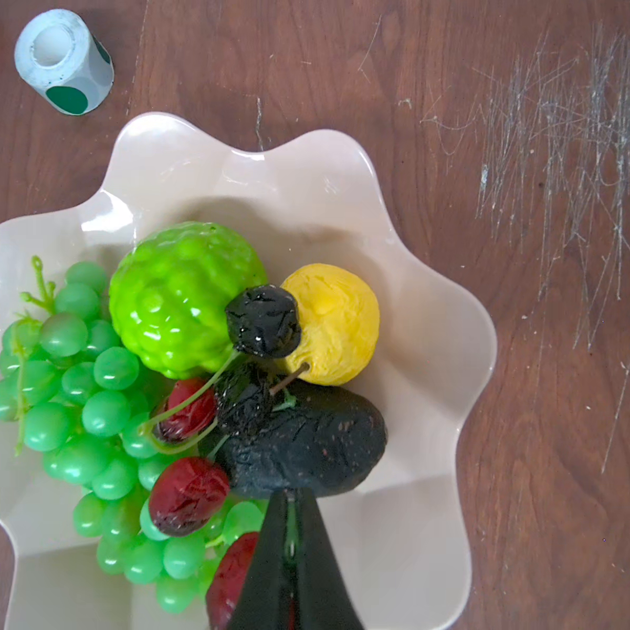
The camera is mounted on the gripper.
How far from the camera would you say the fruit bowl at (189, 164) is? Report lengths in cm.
approx. 18.1 centimetres
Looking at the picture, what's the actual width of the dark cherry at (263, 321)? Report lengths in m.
approx. 0.028 metres
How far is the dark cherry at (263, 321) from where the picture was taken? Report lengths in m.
approx. 0.131 metres
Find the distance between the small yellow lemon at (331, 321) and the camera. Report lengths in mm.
approx. 145 millimetres
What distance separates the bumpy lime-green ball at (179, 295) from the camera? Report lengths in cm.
approx. 14.3 centimetres
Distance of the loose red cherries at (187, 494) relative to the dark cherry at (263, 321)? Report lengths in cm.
approx. 6.7 centimetres
